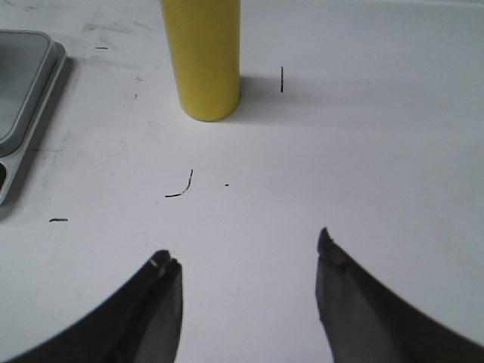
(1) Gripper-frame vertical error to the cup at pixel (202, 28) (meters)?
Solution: 0.074 up
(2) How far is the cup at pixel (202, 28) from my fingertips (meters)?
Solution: 0.216
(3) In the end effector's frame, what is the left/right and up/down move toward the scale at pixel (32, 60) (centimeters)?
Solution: 20.8 left, 4.5 up
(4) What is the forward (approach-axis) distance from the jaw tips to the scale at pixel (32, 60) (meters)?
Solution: 0.285
